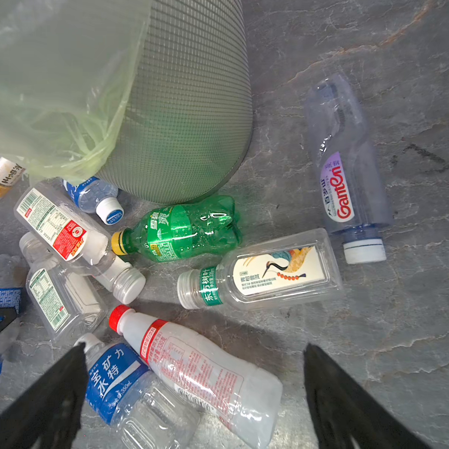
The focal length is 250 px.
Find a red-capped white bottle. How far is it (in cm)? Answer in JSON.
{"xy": [234, 388], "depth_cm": 22.1}
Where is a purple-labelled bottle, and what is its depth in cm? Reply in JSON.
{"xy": [359, 214], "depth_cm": 22.6}
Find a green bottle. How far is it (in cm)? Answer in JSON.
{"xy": [181, 231], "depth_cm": 27.4}
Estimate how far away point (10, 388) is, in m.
0.376
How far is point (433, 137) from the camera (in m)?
0.265
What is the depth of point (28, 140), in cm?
13.7
